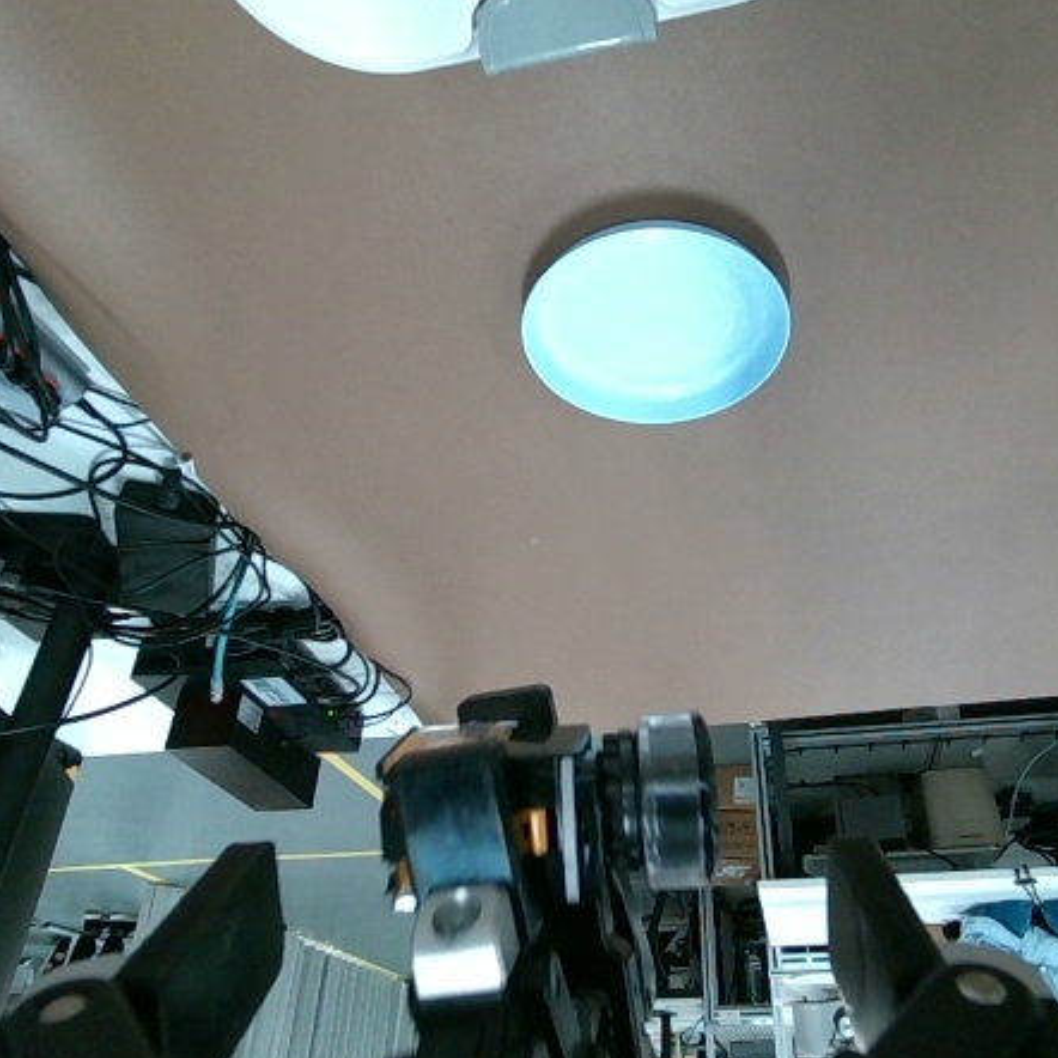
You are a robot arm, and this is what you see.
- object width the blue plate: 7.4 inches
